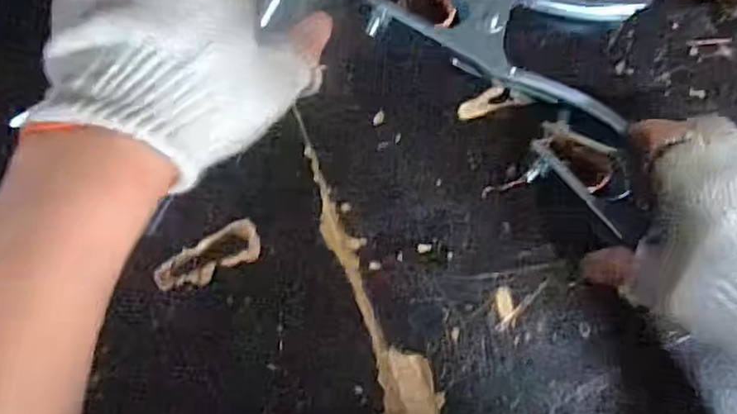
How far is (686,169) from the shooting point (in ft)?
1.002

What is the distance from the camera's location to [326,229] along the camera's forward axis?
0.368 meters

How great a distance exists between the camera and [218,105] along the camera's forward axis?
280 millimetres

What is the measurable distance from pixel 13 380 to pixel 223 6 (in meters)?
0.164

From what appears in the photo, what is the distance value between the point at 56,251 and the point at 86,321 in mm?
32

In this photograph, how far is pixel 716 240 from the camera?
0.289 m

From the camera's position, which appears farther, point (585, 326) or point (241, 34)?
point (585, 326)

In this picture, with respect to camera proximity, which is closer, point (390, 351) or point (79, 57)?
point (79, 57)

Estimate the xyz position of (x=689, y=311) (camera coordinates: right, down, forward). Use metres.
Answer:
(0.156, 0.051, 0.304)

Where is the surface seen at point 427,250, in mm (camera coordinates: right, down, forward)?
(35, 25, 373)

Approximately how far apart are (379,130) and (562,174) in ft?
0.350

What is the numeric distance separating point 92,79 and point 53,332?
98 millimetres

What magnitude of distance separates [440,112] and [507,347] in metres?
0.143

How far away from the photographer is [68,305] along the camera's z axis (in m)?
0.250

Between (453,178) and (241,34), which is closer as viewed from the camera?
(241,34)

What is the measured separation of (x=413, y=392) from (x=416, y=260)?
0.246ft

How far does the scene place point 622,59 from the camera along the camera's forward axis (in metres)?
0.391

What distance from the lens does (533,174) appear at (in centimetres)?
36.3

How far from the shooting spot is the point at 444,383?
0.371 m

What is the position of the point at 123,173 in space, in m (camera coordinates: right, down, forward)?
(-0.091, -0.012, 0.253)

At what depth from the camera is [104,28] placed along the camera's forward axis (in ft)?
0.881
